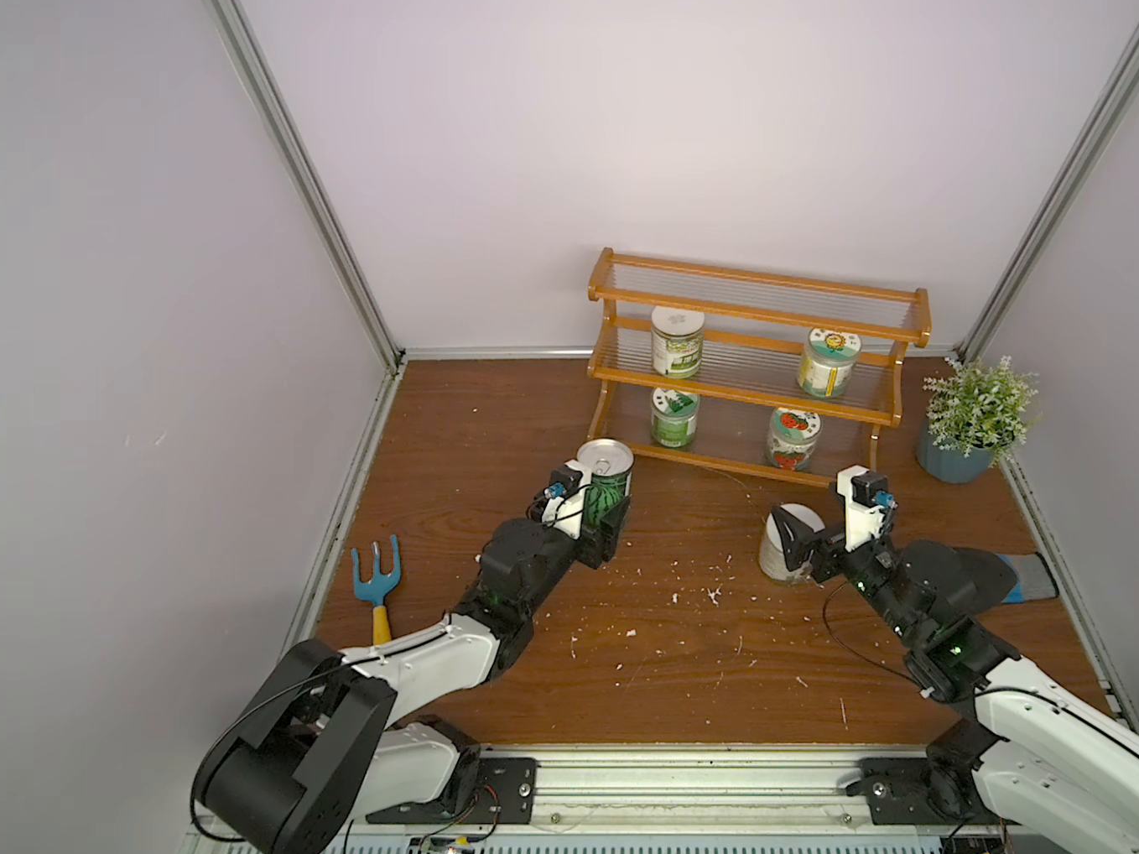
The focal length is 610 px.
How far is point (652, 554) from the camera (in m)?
0.959
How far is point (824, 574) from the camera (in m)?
0.715
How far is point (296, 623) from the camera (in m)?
0.947
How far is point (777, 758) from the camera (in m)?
0.777
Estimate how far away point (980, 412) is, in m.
0.915
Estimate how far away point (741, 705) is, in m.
0.814
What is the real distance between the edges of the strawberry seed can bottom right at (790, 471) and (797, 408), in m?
0.106
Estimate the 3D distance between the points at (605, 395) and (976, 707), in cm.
72.2
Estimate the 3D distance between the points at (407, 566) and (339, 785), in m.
0.549
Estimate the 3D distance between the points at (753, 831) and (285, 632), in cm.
73.2
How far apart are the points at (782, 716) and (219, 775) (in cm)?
62.8
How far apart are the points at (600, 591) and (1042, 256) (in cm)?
92.9
